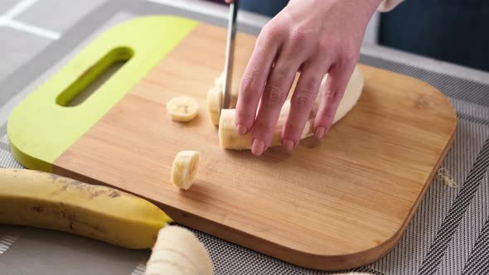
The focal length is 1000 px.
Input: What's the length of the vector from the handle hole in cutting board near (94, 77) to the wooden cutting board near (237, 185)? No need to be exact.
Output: 20 cm
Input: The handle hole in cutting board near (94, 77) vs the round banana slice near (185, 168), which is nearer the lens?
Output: the round banana slice
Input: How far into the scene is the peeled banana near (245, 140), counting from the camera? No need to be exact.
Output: 76 cm
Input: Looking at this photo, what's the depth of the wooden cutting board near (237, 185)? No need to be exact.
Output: 74 cm
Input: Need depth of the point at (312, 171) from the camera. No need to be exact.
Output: 75 cm
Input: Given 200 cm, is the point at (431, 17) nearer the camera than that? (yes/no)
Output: yes
